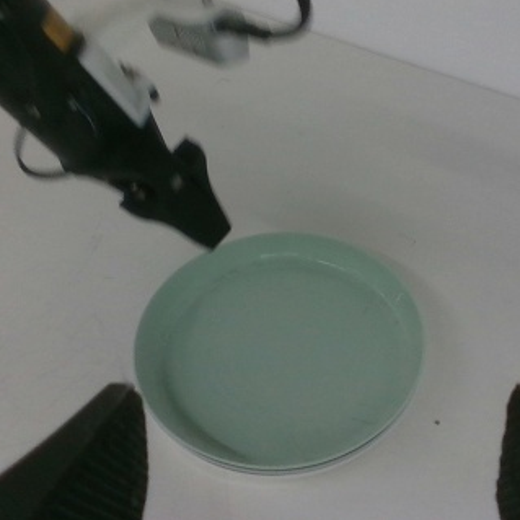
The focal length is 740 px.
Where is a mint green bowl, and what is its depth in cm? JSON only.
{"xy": [281, 349], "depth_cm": 49.5}
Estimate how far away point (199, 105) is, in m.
0.687
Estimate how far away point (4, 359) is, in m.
0.507
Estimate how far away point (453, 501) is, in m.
0.428
